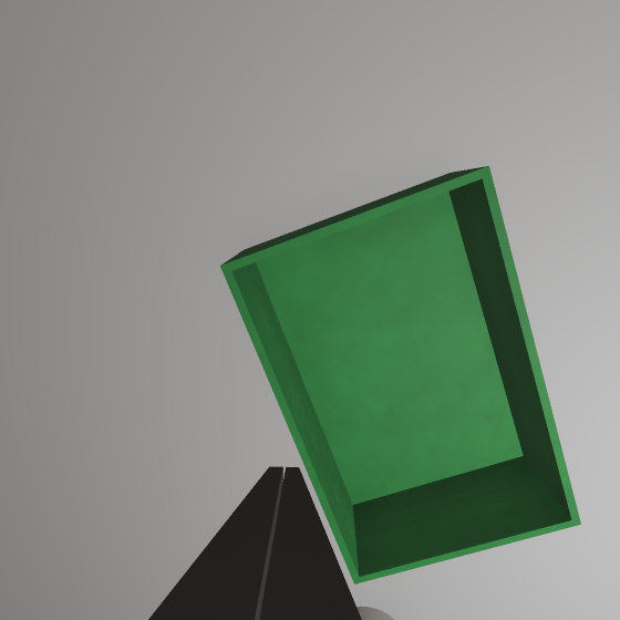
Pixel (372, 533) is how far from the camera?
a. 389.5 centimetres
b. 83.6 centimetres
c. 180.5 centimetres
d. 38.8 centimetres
d
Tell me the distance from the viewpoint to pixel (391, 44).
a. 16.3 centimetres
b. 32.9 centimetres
b
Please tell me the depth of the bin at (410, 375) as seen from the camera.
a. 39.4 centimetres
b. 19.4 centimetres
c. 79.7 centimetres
a
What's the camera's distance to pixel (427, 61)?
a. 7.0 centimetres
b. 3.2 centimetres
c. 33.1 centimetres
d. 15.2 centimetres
c
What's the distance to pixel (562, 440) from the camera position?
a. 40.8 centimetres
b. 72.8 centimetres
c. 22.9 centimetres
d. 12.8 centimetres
a
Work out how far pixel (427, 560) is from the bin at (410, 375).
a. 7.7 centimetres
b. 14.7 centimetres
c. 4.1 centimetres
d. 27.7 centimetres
b
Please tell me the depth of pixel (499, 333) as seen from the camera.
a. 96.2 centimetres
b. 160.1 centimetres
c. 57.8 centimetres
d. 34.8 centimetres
d
